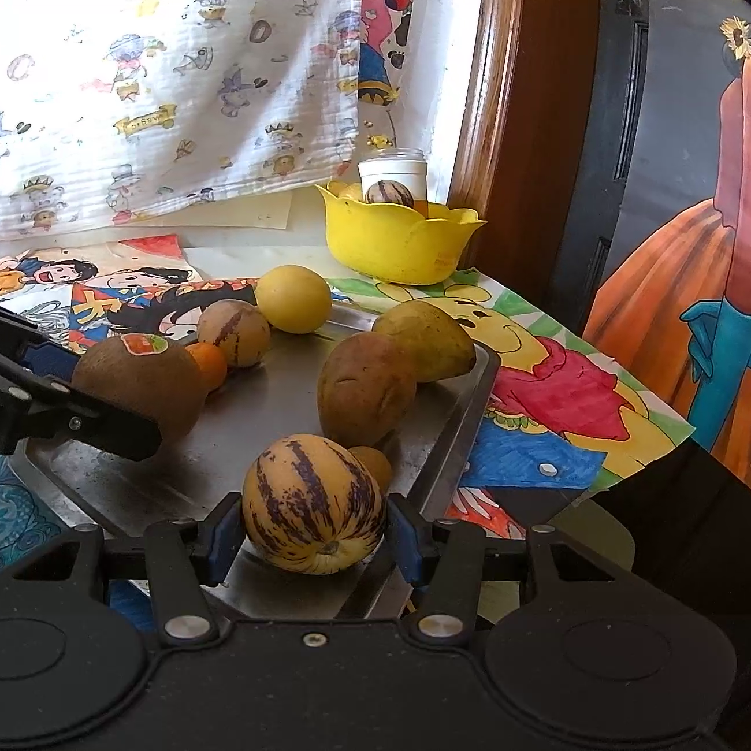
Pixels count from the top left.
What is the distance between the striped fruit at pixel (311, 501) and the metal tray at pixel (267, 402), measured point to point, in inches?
My estimate is 5.7 inches.
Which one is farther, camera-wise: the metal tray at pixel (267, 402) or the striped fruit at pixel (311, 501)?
The more distant is the metal tray.
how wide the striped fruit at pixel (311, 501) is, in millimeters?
Maybe 46 millimeters.
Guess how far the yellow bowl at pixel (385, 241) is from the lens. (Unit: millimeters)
It's roughly 441 millimeters from the lens.
